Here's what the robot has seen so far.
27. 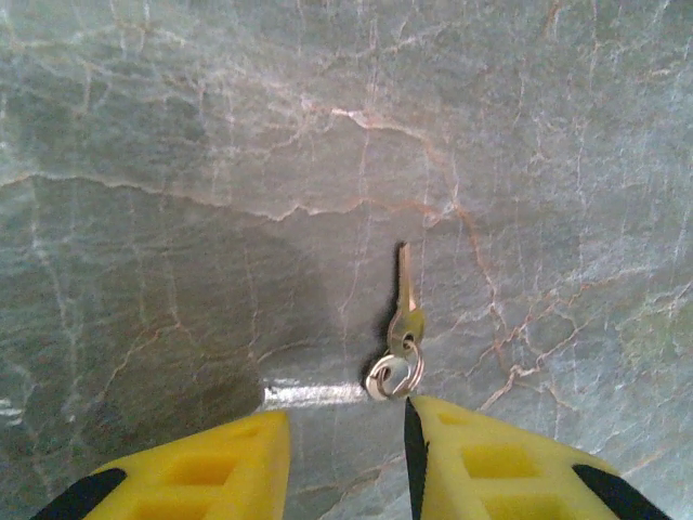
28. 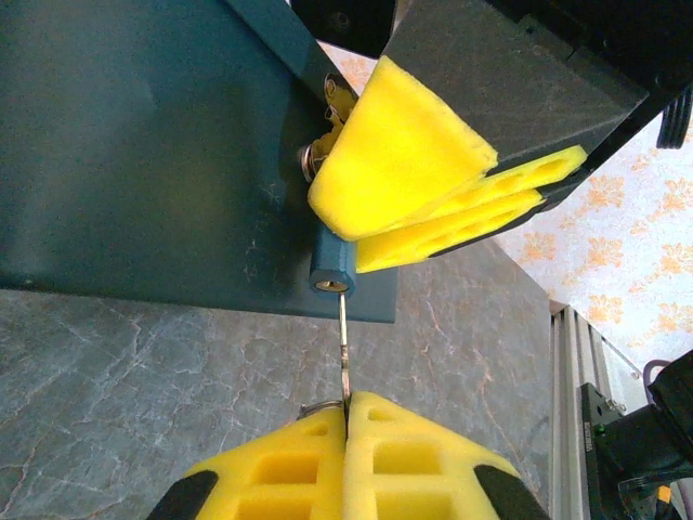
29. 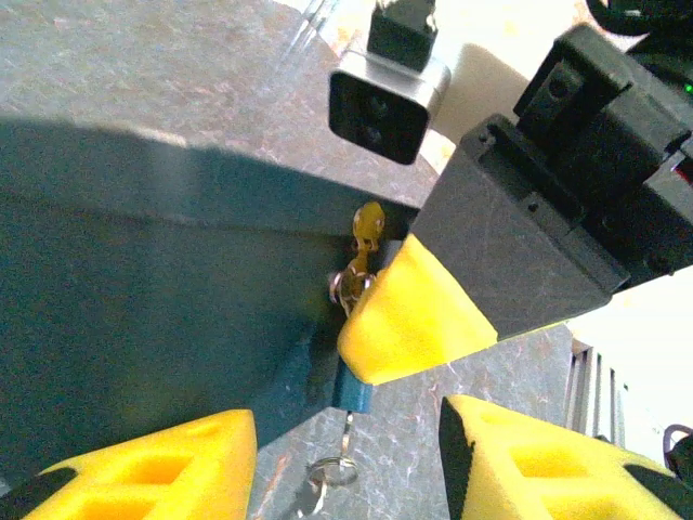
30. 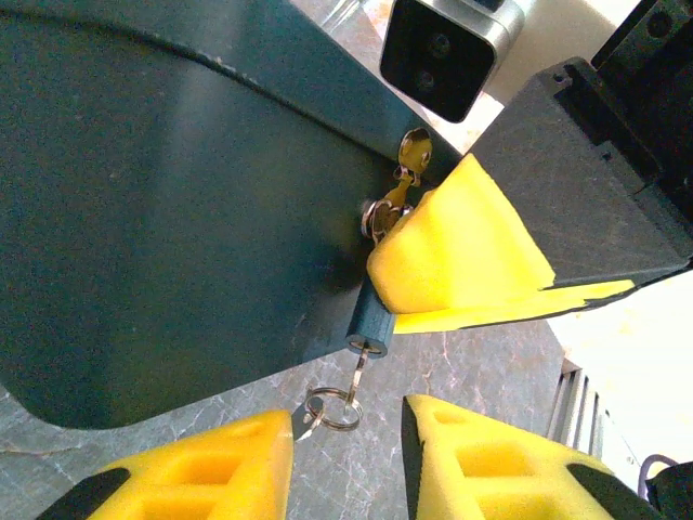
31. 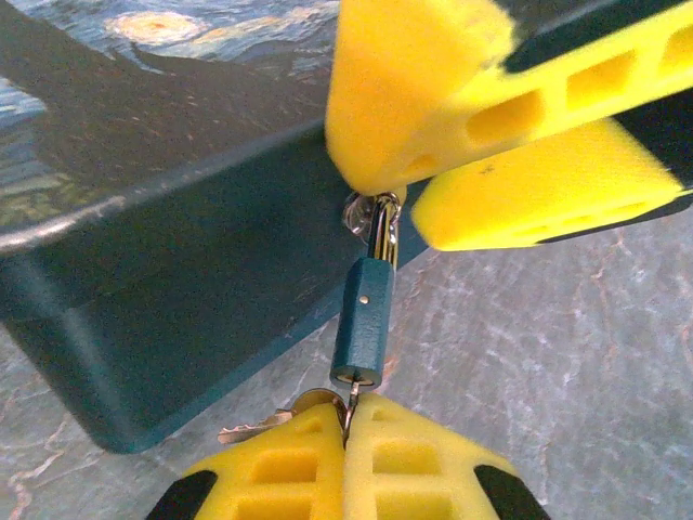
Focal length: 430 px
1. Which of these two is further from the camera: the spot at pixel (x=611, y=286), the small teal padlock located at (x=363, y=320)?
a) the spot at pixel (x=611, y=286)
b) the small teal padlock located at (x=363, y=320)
a
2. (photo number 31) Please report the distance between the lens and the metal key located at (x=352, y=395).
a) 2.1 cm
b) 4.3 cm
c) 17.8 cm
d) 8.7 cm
d
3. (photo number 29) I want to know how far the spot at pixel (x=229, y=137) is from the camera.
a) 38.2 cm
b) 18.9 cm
a
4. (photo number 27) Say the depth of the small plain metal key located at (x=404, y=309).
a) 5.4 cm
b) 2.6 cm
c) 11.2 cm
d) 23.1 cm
c
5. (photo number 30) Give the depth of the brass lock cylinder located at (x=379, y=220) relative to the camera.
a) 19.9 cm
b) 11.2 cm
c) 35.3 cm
b
